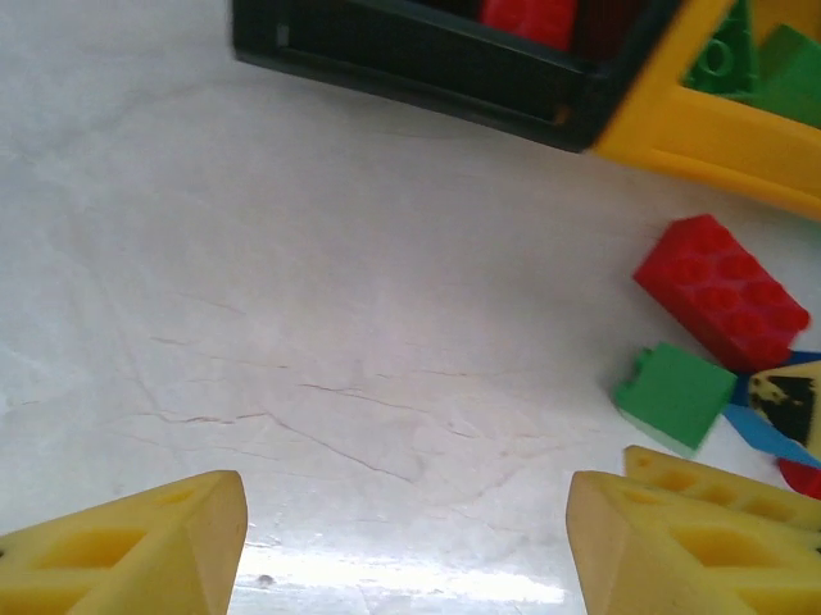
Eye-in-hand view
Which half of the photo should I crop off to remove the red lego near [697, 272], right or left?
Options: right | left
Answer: right
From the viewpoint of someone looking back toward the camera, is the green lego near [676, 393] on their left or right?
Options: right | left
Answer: left
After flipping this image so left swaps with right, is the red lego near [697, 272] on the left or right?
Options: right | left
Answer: left
